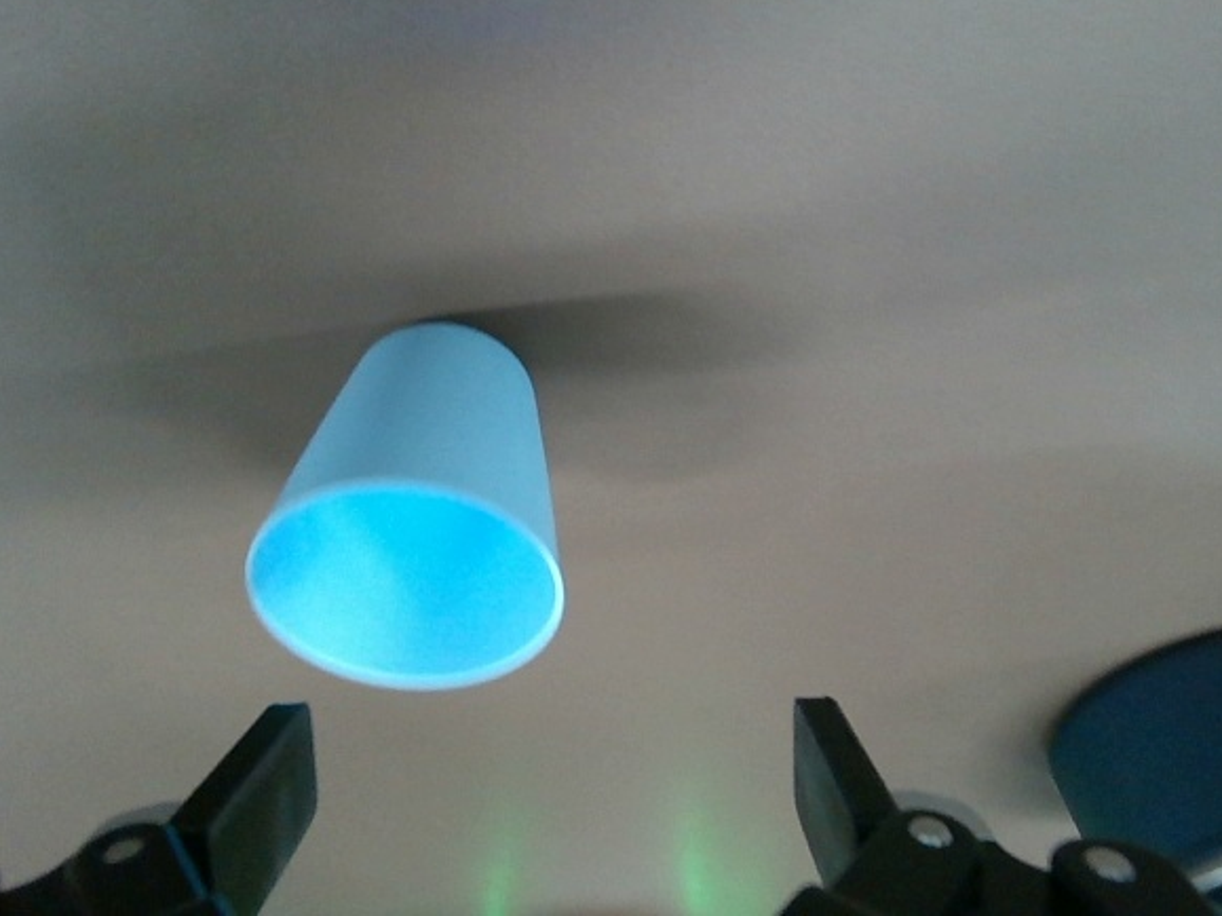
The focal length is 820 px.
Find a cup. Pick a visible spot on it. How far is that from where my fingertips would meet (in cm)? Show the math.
Where the fingertips would meet: at (557, 710), depth ≈ 16.4 cm
Cup: at (402, 566), depth ≈ 24.9 cm
Ahead = object depth − fingertip depth = 24.9 − 16.4 = 8.5 cm
Right of the fingertips ≈ -5.3 cm
Down from the fingertips ≈ -1.3 cm
Distance = √(ahead² + right² + down²) = √(8.5² + (-5.3)² + (-1.3)²) = 10.1 cm
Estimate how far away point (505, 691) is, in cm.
36.5
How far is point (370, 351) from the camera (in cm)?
24.5
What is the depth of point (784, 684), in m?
0.370
